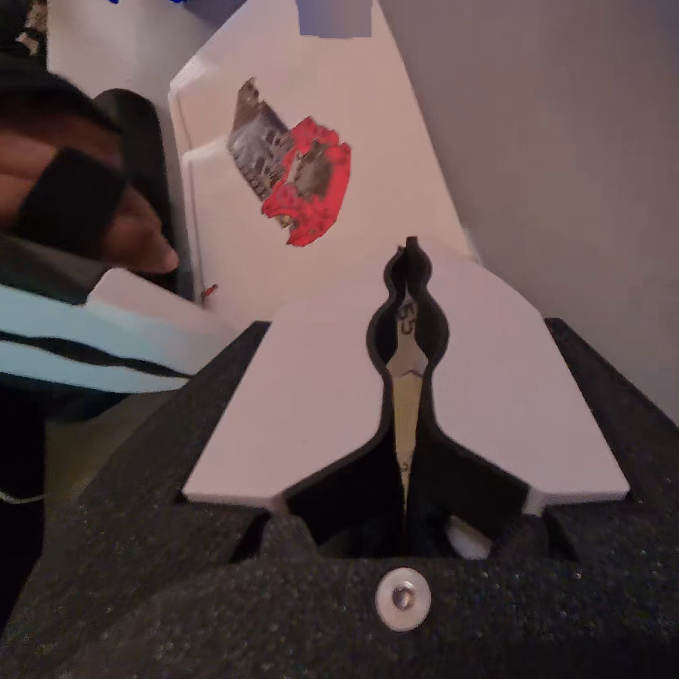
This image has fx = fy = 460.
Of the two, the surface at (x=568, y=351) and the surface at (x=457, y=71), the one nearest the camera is the surface at (x=568, y=351).
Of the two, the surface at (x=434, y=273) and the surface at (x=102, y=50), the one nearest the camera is the surface at (x=434, y=273).
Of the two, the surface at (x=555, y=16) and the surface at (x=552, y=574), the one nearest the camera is the surface at (x=552, y=574).
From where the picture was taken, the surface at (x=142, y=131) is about 26.3 cm away.
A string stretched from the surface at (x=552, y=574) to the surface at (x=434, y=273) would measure 6.8 cm.
